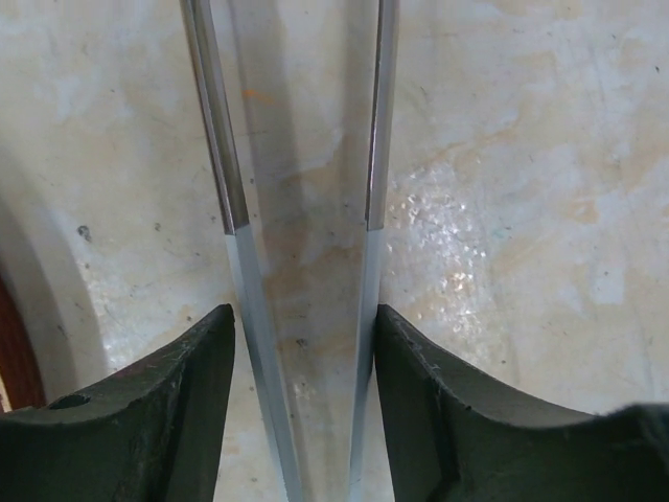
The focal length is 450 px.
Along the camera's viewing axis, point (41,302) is 6.1 in out.
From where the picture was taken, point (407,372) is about 3.9 in away.
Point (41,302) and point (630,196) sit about 8.0 in from each other.
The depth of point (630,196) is 5.9 in.
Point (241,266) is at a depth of 6.0 in.
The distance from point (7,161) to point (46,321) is 2.2 in.
